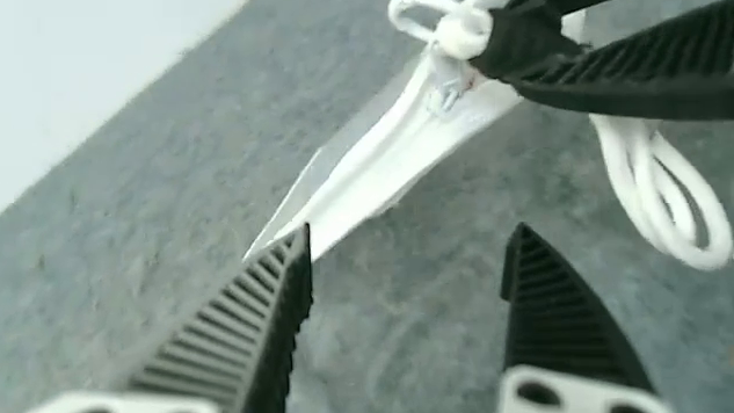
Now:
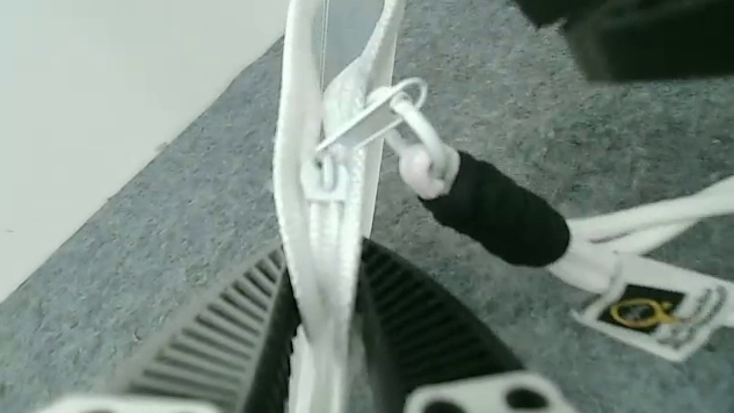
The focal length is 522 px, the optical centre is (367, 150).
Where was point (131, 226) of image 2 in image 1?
[158, 127]
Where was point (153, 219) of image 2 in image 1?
[179, 122]
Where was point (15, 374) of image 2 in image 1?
[52, 250]
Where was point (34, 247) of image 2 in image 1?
[64, 137]
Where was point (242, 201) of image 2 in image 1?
[266, 114]
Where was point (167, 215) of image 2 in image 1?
[192, 120]
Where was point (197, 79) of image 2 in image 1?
out of view
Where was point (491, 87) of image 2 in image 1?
hidden
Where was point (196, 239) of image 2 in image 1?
[222, 145]
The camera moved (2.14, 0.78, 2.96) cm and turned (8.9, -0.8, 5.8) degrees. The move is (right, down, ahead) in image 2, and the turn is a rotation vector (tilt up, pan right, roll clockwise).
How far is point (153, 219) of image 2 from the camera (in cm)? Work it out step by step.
Match in image 1: (179, 122)
Lens distortion: small
Corrected for the turn = (179, 122) rotated by (-8.9, 0.8, -5.8) degrees = (188, 222)
Disparity in x = 188 − 153 = 35 px
Pixels from centre = 188 − 367 = -179 px
Depth = (focal length × move right − pixels from centre × move ahead) ÷ disparity = (522 × 2.14 − (-179) × 2.96) ÷ 35 = (1117.08 − (-529.84)) ÷ 35 = 1646.92 ÷ 35 = 47.1 cm
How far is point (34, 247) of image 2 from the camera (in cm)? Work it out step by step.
Match in image 1: (64, 137)
Lens distortion: small
Corrected for the turn = (64, 137) rotated by (-8.9, 0.8, -5.8) degrees = (74, 249)
Disparity in x = 74 − 34 = 40 px
Pixels from centre = 74 − 367 = -293 px
Depth = (focal length × move right − pixels from centre × move ahead) ÷ disparity = (522 × 2.14 − (-293) × 2.96) ÷ 40 = (1117.08 − (-867.28)) ÷ 40 = 1984.36 ÷ 40 = 49.6 cm
